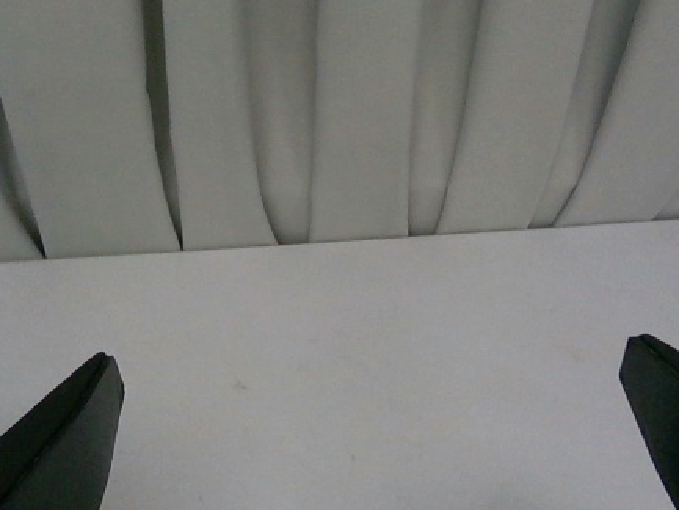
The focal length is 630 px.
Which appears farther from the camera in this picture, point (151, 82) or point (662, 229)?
point (662, 229)

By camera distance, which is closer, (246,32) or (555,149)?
(246,32)

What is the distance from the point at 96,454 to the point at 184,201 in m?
0.474

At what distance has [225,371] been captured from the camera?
468 mm

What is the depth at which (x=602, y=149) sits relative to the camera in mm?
576

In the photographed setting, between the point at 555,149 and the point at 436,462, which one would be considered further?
the point at 555,149

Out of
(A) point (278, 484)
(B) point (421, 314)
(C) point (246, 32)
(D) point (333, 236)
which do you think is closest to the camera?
(A) point (278, 484)

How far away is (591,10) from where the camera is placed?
18.42 inches

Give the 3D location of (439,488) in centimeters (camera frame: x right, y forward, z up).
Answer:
(6.0, 39.2, -14.1)

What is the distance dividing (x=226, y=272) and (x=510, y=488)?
0.299 meters

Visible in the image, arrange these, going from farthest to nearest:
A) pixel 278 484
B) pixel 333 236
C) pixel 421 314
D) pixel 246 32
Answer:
1. pixel 333 236
2. pixel 421 314
3. pixel 246 32
4. pixel 278 484

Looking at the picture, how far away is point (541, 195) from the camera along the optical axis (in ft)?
2.011

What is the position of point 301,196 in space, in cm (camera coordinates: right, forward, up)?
(-3.5, 57.4, 5.4)

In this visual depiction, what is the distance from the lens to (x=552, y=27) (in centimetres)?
47.5

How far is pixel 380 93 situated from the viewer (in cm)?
49.4

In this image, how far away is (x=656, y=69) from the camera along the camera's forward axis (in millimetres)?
522

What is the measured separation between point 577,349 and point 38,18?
0.471m

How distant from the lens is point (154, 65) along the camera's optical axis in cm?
46.6

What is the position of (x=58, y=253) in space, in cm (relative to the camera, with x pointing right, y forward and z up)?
(-26.3, 56.8, 0.1)

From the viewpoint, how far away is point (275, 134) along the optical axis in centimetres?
52.4

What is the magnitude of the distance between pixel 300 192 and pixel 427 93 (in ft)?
0.469

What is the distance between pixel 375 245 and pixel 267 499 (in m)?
0.293

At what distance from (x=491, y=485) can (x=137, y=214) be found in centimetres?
35.9
